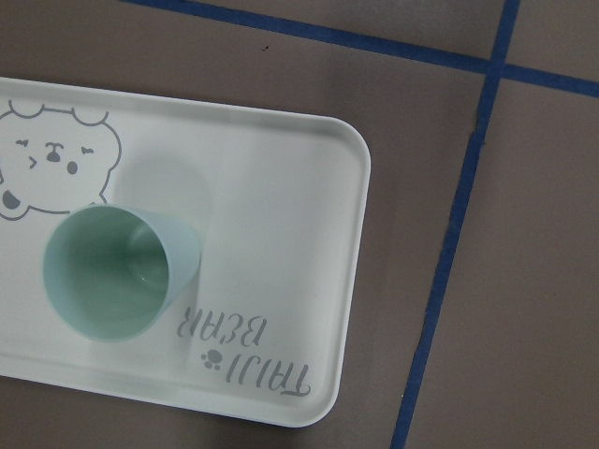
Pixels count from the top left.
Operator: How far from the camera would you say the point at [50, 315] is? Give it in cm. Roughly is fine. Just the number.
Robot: 33
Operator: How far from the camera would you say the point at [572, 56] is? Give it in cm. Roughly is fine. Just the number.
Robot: 29
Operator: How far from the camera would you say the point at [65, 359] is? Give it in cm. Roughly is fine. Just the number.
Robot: 33
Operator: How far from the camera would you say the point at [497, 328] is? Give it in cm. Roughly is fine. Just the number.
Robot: 31
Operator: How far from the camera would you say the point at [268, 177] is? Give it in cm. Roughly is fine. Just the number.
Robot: 31
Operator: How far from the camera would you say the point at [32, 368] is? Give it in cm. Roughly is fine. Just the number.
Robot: 33
